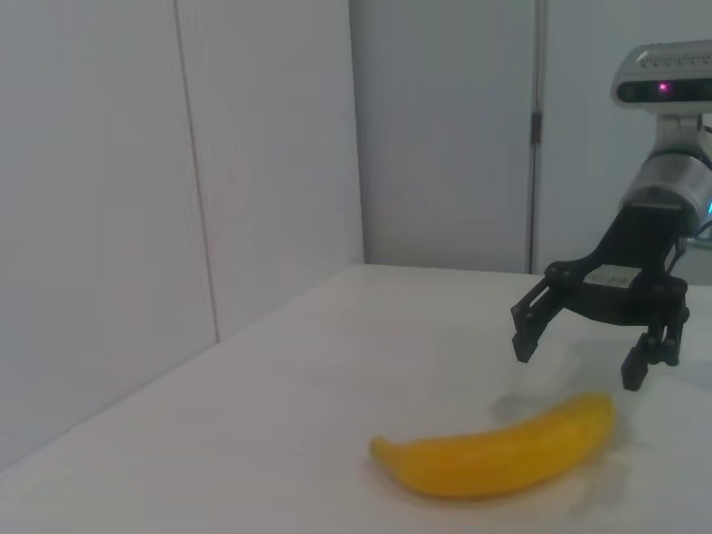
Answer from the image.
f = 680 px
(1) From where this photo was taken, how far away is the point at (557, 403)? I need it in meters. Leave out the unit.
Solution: 0.532
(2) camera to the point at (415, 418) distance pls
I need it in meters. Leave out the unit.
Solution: 0.522
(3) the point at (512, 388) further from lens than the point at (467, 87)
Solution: nope
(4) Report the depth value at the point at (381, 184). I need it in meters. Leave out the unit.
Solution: 0.962
